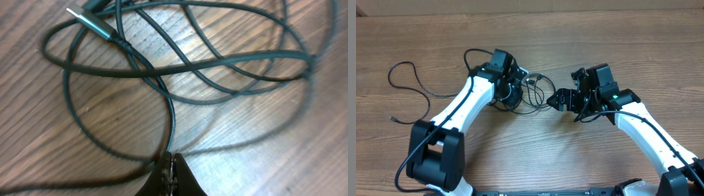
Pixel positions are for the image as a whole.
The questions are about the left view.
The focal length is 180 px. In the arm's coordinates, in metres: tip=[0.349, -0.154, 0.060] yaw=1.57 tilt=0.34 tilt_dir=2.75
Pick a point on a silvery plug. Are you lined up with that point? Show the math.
Silvery plug: pixel (89, 16)
Spot straight below the gripper: (163, 124)
Error right in the picture ≈ -0.056 m
Error up in the picture ≈ 0.087 m
Picture right, in the arm's axes = (cos(yaw), sin(yaw)) = (cos(1.57), sin(1.57)) = (0.001, 1.000)
Picture up, in the arm's axes = (-sin(yaw), cos(yaw)) = (-1.000, 0.001)
Move = error right × picture right + error up × picture up = -0.056 × (0.001, 1.000) + 0.087 × (-1.000, 0.001) = (-0.087, -0.056) m
New position = tip + move = (0.349, -0.154) + (-0.087, -0.056) = (0.262, -0.210) m
Distance to move = √((-0.087)² + (-0.056)²) = 0.103 m
Lined up (within 0.02 m)? 0.103 ≥ 0.02, so no
